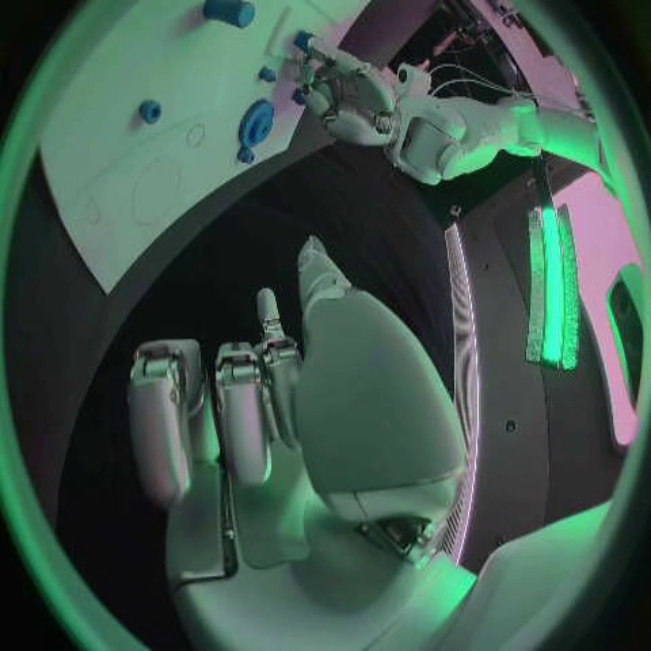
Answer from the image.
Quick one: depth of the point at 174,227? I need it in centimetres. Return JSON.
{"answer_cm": 19.7}

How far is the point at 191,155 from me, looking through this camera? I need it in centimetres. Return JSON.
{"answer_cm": 13.5}

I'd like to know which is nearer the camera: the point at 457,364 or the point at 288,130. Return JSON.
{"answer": "point at 288,130"}

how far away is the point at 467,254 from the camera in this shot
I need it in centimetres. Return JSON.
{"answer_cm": 167.1}

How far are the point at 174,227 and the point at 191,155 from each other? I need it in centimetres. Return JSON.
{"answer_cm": 9.9}

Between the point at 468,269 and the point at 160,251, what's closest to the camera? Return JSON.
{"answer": "point at 160,251"}

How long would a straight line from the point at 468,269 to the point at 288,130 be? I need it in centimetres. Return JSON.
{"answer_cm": 215.2}

